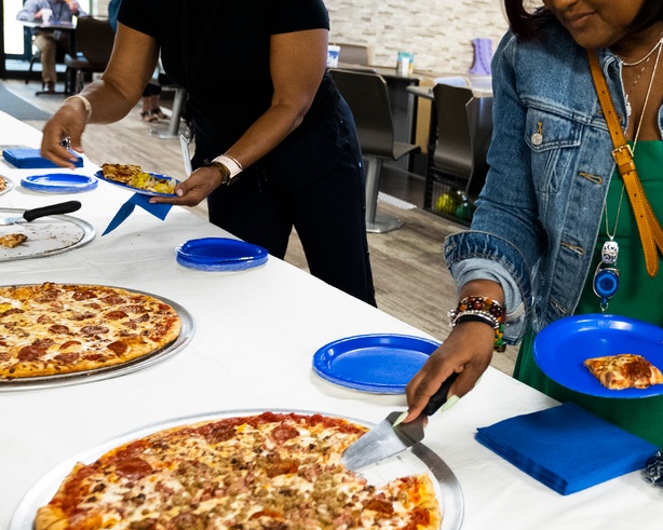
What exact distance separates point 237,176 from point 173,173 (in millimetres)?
4007

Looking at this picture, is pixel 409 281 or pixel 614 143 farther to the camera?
pixel 409 281

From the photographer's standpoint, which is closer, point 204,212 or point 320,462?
point 320,462

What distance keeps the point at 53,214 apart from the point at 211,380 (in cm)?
79

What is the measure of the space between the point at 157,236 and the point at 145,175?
168 millimetres

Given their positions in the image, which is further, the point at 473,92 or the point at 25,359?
the point at 473,92

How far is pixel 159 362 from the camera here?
44.3 inches

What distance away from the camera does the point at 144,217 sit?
187 cm

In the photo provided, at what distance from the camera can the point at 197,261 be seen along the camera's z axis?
1512 mm

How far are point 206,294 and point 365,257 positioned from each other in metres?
0.76

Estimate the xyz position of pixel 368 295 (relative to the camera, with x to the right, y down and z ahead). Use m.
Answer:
(0.09, 0.08, 2.14)

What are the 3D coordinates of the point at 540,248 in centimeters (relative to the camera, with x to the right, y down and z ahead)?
(33, -3, 134)

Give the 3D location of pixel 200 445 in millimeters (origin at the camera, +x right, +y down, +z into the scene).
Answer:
(-140, 192, 919)

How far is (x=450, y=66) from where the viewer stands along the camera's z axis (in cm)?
1210

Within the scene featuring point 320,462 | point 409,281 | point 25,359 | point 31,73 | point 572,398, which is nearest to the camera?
point 320,462

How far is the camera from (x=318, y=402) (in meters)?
1.04

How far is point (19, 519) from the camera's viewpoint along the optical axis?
2.54 feet

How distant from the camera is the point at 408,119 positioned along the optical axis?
244 inches

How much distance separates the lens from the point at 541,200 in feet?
4.19

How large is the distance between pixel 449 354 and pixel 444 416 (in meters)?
0.09

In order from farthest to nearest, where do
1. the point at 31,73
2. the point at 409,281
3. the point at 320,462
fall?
the point at 31,73
the point at 409,281
the point at 320,462

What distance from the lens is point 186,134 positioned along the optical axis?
222cm

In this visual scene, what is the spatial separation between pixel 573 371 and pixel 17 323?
2.50 feet
